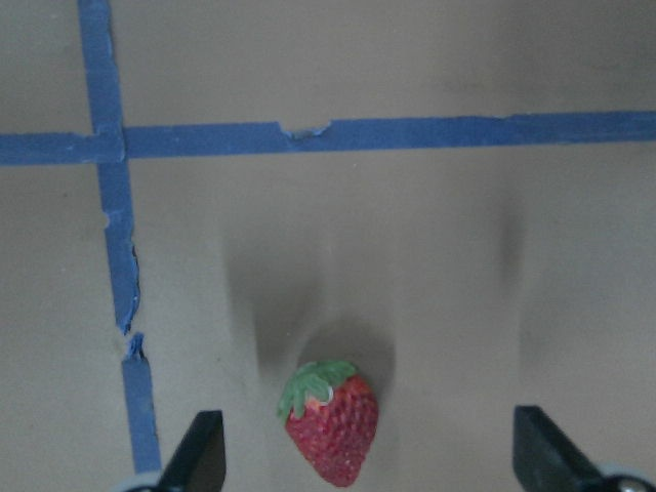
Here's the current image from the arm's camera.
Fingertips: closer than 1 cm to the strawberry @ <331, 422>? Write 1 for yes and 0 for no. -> 0
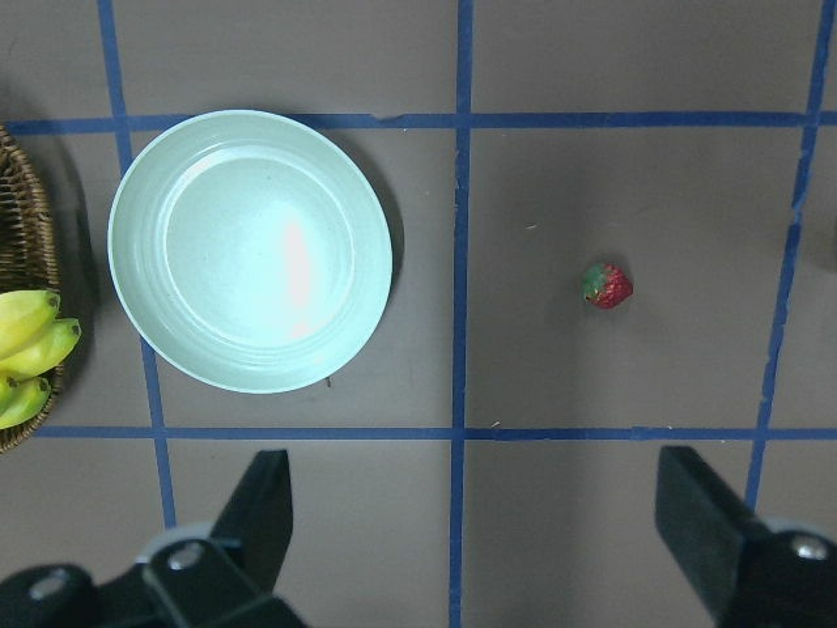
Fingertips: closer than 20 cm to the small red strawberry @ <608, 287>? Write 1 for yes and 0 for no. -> 0
